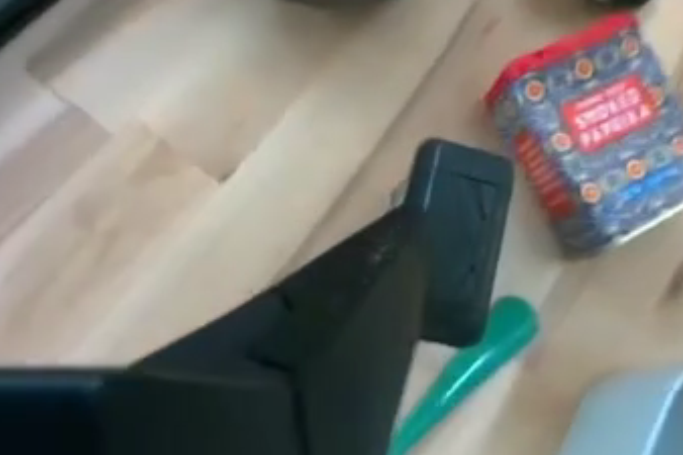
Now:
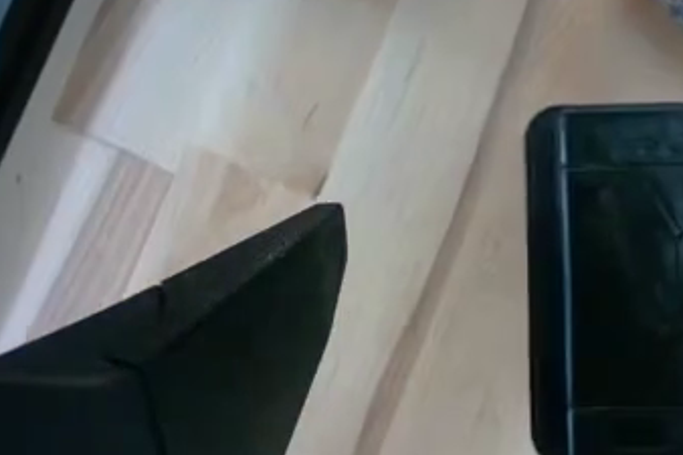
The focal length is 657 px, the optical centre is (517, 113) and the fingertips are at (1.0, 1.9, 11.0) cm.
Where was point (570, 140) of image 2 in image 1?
[441, 158]
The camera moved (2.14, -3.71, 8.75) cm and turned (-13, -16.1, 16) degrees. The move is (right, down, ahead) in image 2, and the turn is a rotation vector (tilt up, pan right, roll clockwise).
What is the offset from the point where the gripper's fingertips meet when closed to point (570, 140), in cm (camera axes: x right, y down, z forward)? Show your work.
In image 1: (441, 158)
Lens distortion: small
Without the rotation = (441, 158) rotated by (13, 16.1, -16) degrees = (620, 2)
Disparity in y = 2 − 140 = -138 px
Pixels from centre = 2 − 113 = -111 px
Depth = (focal length × move down − pixels from centre × move ahead) / disparity = (657 × (-3.71) − (-111) × 8.75) / (-138) = (-2437.47 − (-971.25)) / (-138) = -1466.22 / (-138) = 10.6 cm
Right of the camera = (x − centre x) × depth / focal length = (570 − 517) × 10.6 / 657 = 0.9 cm
Down from the camera = (y − centre y) × depth / focal length = (140 − 113) × 10.6 / 657 = 0.4 cm
Offset = (right, down, depth) − fingertips = (0.9, 0.4, 10.6) − (1.0, 1.9, 11.0) = (-0.1, -1.5, -0.4) cm
Between the fingers? maybe
